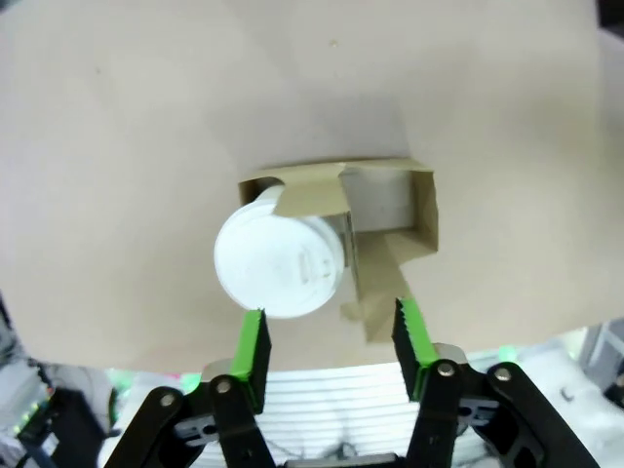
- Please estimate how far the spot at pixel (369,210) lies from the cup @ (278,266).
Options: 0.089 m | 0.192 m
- 0.192 m
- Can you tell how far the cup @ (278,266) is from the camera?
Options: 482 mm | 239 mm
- 239 mm
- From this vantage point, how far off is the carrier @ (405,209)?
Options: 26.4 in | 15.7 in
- 15.7 in
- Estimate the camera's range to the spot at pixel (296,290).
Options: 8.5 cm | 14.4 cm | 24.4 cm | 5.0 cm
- 24.4 cm
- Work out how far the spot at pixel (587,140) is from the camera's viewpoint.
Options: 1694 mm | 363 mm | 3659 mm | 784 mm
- 363 mm
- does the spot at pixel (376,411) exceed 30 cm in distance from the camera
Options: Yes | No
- Yes
